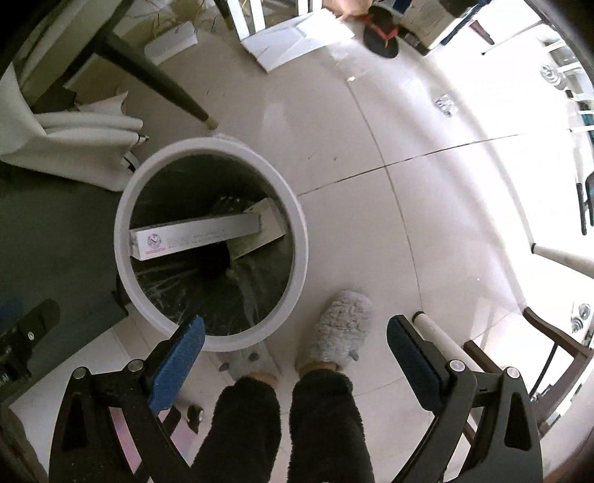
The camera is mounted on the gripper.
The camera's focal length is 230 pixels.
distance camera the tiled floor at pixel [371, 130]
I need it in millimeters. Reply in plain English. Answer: Looking through the camera, the tiled floor at pixel [371, 130] is about 422 mm away.
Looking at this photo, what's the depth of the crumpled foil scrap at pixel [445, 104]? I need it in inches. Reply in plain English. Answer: Along the camera's viewing axis, the crumpled foil scrap at pixel [445, 104] is 15.4 in out.
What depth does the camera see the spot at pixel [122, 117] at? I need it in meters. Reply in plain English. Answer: The estimated depth of the spot at pixel [122, 117] from the camera is 0.313 m.
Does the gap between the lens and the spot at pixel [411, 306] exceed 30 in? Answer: no
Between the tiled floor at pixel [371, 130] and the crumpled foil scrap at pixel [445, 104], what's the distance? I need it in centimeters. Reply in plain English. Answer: The distance of the tiled floor at pixel [371, 130] from the crumpled foil scrap at pixel [445, 104] is about 24.3 cm.
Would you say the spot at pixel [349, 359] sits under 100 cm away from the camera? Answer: yes
